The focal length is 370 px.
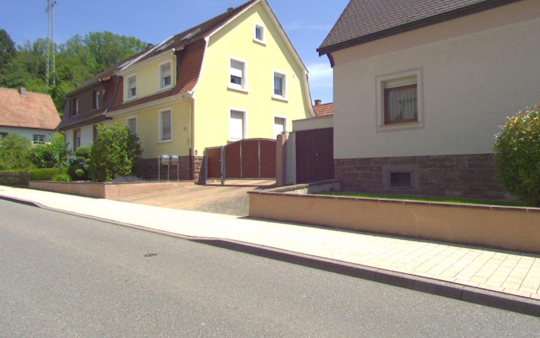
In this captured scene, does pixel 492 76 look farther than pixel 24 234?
Yes

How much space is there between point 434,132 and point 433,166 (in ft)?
2.82

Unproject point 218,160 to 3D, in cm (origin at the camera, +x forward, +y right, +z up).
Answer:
(1686, -235, 40)

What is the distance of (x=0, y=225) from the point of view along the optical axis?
933 cm

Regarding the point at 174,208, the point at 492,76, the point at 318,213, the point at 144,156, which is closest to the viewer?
the point at 318,213

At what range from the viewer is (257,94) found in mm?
20210

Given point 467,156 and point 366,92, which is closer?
point 467,156

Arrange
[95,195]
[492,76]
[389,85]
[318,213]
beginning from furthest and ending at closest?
[95,195] > [389,85] > [492,76] > [318,213]

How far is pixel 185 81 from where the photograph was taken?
17.7m

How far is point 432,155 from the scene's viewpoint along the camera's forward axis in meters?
9.65

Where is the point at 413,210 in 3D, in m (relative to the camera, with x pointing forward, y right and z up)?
(6.30, 2.47, -0.69)

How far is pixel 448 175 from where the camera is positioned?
9.38m

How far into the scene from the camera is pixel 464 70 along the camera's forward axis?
9.07 m

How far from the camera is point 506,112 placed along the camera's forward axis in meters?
8.49

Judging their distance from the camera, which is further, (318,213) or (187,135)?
(187,135)

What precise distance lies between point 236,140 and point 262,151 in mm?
4661

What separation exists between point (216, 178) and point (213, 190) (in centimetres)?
190

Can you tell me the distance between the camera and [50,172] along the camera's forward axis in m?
20.5

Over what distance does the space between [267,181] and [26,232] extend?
831cm

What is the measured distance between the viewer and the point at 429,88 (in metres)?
9.67

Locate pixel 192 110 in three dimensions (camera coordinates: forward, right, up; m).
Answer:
(17.26, -3.64, 2.69)

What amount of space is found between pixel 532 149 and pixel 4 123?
57.0 metres

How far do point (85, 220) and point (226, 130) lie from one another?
9582mm
